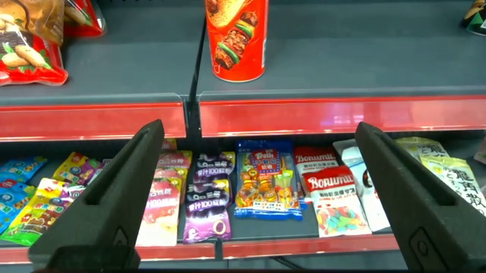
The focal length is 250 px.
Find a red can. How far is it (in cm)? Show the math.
Pixel: (237, 17)
Edges: (209, 40), (265, 40)
Span in the image = 265 - 209 = 56 px
Real span ~ 5.9 cm
Depth = focal length * real span / span in the image = 250 * 5.9 / 56 = 26.3 cm
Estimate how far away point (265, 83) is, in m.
0.287
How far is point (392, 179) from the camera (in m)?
0.099
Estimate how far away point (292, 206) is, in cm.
59.7
